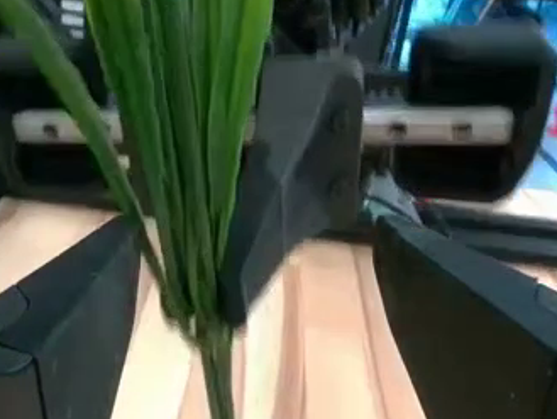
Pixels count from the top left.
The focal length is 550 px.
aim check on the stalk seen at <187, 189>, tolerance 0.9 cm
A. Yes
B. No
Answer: B
